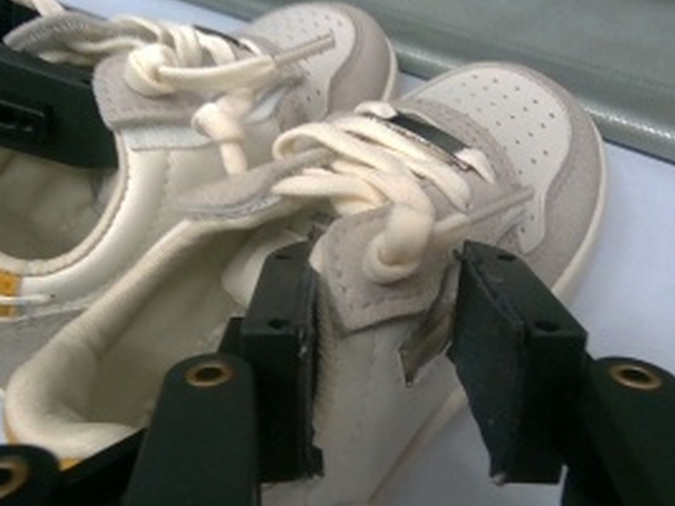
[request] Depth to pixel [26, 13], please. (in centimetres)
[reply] 16.3
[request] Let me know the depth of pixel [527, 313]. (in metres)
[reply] 0.075
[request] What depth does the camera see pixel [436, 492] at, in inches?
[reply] 5.0
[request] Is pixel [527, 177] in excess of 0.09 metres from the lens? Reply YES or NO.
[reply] YES
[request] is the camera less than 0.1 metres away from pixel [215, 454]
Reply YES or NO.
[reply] YES
